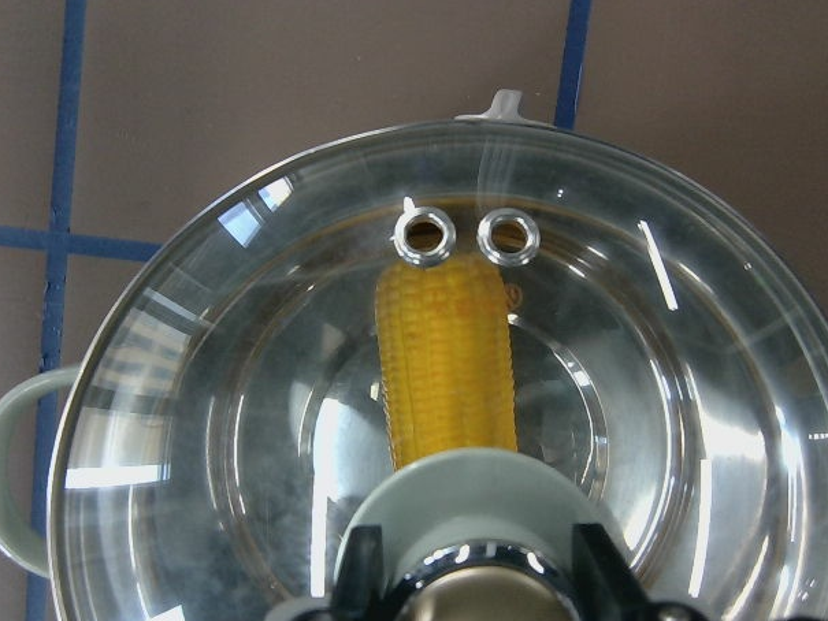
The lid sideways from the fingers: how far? The left/right gap between the gripper fingers and the lid measures 86 millimetres to the right.
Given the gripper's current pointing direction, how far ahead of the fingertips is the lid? The approach depth from the fingertips to the lid is about 84 millimetres.
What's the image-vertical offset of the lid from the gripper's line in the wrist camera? From the hand camera's perspective, the lid is offset from the gripper centerline by 28 millimetres up.
